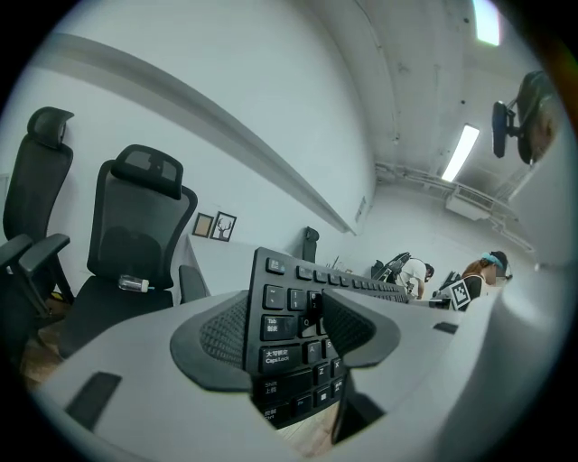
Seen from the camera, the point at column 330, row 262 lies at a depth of two thousand three hundred ninety-eight millimetres.
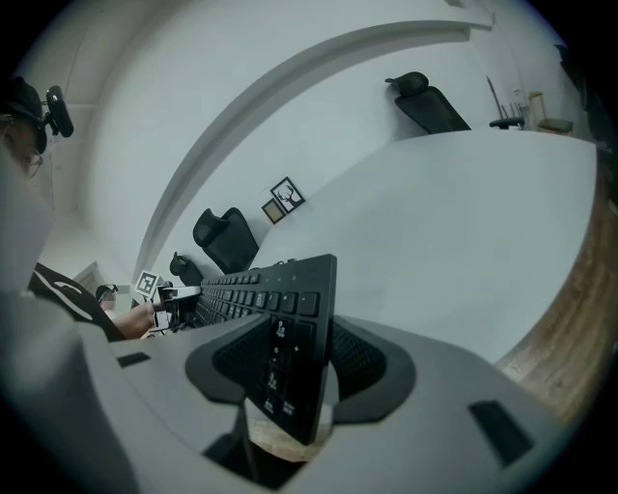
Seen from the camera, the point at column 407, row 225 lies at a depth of two hundred thirteen millimetres.
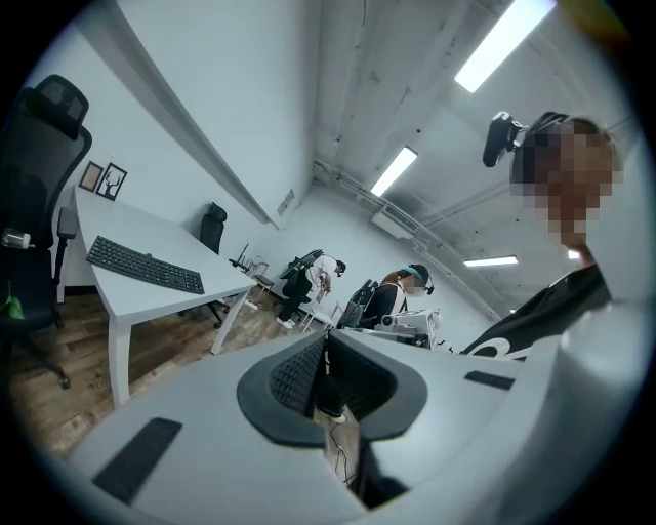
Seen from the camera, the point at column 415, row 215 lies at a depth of three thousand two hundred fifty-eight millimetres.
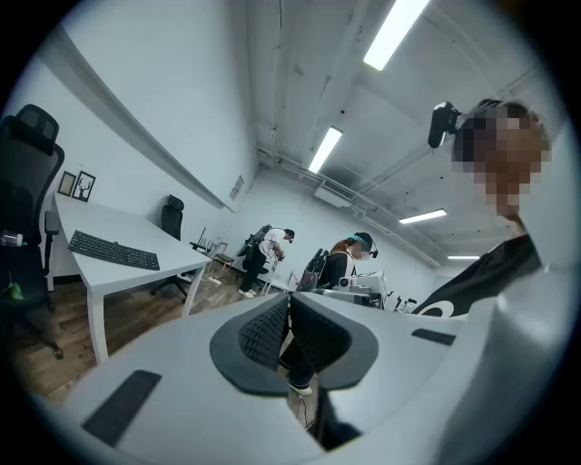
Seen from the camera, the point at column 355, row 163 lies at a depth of two thousand six hundred fifteen millimetres.
